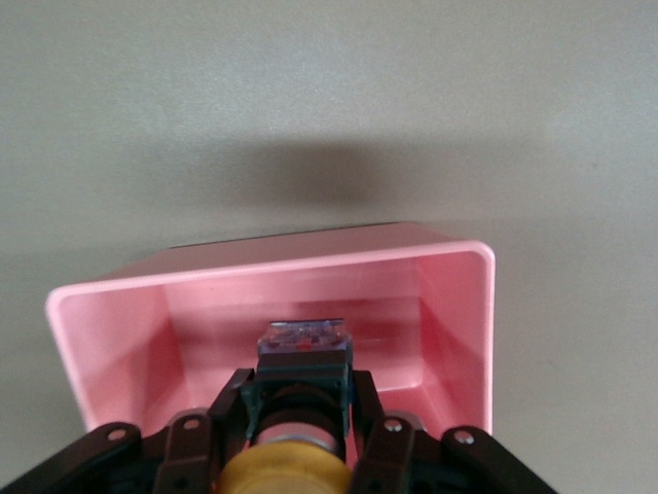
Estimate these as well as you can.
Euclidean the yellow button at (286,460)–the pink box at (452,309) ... 97 millimeters
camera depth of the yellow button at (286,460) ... 101 millimeters
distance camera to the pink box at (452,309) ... 169 millimeters
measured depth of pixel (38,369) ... 208 millimeters
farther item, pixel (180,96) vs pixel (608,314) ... Pixel (608,314)
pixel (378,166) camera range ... 192 millimeters
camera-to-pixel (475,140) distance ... 191 millimeters
